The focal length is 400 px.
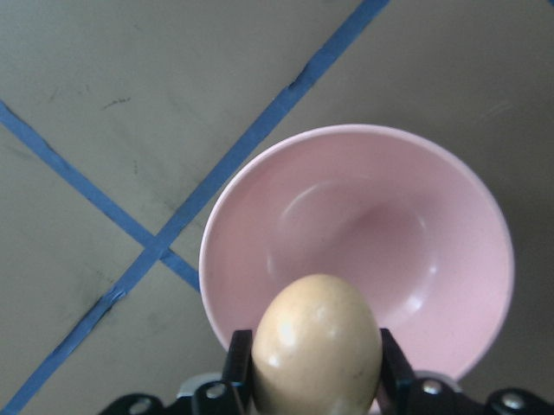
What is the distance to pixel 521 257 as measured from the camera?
8.63 inches

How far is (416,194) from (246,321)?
0.106 metres

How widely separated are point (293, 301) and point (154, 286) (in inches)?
5.57

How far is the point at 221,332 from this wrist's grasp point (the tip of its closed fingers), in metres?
0.049

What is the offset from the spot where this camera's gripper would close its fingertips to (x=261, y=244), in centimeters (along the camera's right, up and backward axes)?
(-2.2, 3.8, -5.8)

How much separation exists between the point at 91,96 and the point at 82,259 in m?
0.099

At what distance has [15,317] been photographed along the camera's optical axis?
0.864 feet

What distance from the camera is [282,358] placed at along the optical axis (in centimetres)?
12.3

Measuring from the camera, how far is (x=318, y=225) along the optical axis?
0.720ft

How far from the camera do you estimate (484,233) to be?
0.570 feet

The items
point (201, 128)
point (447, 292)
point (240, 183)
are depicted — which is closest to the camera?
point (240, 183)

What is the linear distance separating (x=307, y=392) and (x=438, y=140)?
0.487ft

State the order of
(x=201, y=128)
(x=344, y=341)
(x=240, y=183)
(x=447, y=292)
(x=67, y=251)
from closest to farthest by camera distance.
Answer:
(x=344, y=341) → (x=240, y=183) → (x=447, y=292) → (x=201, y=128) → (x=67, y=251)

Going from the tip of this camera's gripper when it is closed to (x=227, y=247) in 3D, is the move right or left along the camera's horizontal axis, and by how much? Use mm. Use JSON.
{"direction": "left", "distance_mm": 38}

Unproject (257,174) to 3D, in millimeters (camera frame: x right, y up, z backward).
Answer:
(-10, 15, -181)

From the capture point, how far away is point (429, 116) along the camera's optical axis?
208mm

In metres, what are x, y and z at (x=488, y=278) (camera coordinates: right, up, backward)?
(0.092, -0.032, -0.177)

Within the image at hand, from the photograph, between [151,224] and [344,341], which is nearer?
[344,341]

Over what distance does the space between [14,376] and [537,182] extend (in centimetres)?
35.0

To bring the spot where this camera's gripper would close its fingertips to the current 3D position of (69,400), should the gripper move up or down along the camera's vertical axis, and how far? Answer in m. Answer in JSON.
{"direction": "down", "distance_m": 0.075}

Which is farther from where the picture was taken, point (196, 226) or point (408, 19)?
point (196, 226)

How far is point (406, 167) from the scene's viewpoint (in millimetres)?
183

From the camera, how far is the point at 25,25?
0.723 ft

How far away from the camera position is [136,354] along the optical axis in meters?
0.260

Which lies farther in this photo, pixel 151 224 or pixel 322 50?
pixel 151 224

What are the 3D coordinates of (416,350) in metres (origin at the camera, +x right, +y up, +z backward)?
(0.068, -0.072, -0.199)

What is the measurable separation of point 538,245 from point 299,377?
169 mm
